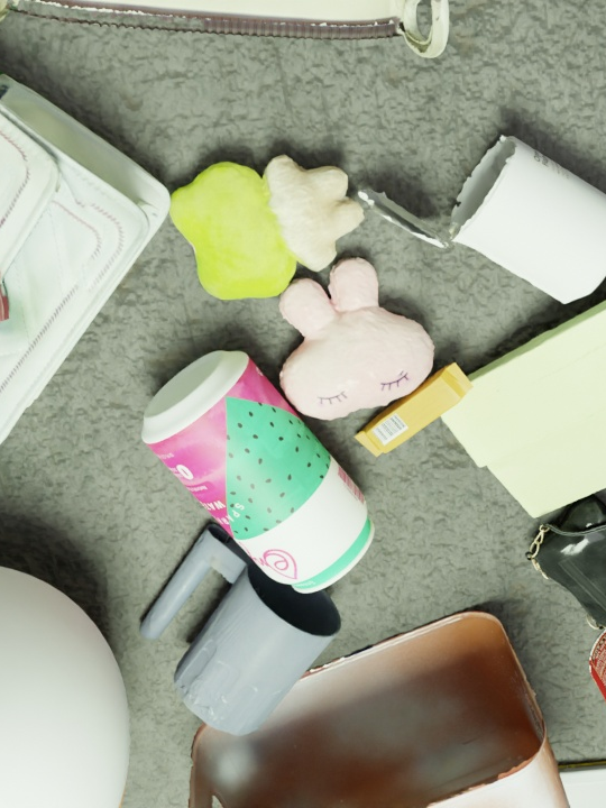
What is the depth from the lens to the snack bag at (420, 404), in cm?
73.2
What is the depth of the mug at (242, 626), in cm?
76.3
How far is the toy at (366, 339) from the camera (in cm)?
70.5
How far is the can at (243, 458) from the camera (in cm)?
70.8
